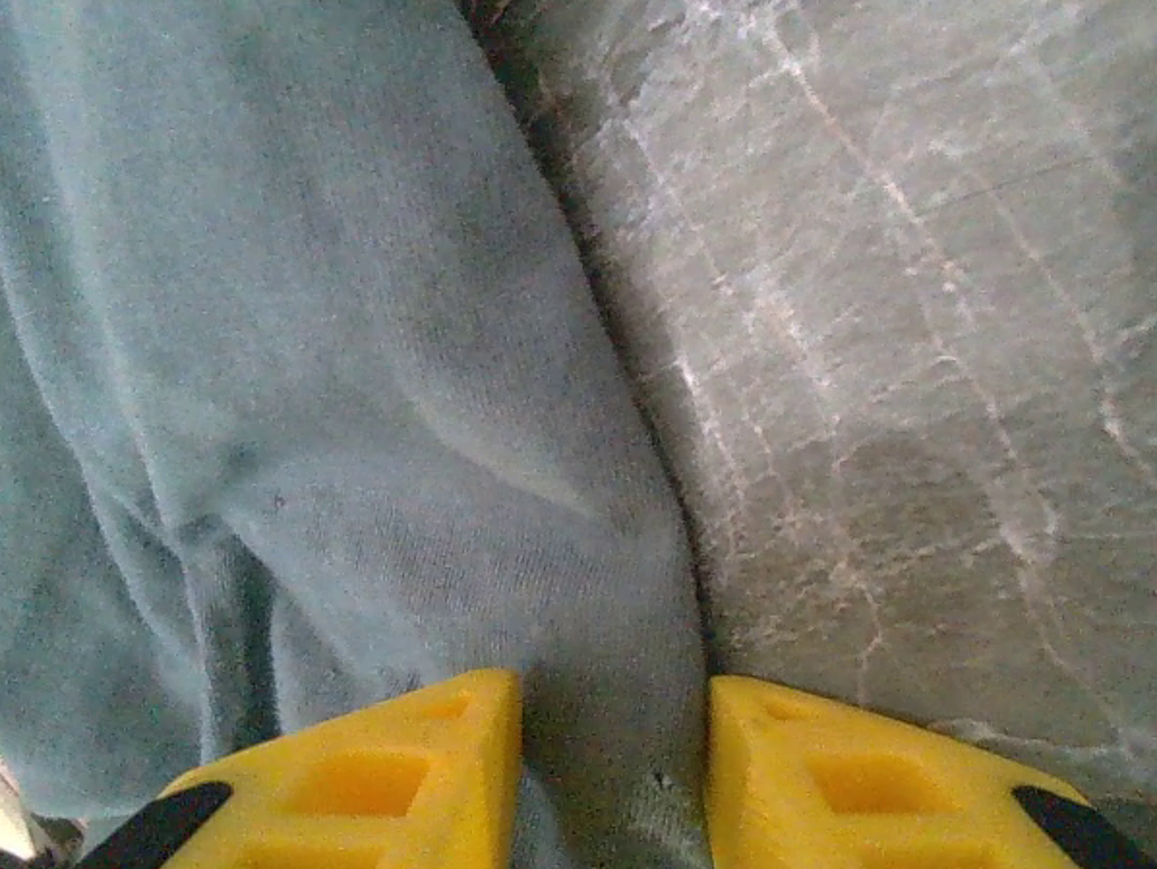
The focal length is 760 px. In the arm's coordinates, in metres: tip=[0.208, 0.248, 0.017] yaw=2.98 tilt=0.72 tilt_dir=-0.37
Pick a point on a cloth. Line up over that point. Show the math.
Cloth: pixel (326, 463)
Going straight down, the gripper lands at: (618, 704)
Error right in the picture ≈ -0.042 m
Error up in the picture ≈ 0.025 m
Picture right, in the arm's axes = (cos(yaw), sin(yaw)) = (cos(2.98), sin(2.98)) = (-0.987, 0.161)
Picture up, in the arm's axes = (-sin(yaw), cos(yaw)) = (-0.161, -0.987)
Move = error right · picture right + error up · picture up = -0.042 · (-0.987, 0.161) + 0.025 · (-0.161, -0.987) = (0.037, -0.031) m
New position = tip + move = (0.208, 0.248) + (0.037, -0.031) = (0.245, 0.217) m
Length of the move = √(0.037² + (-0.031)²) = 0.048 m
Lined up before moving (within 0.02 m)? 0.048 ≥ 0.02, so no
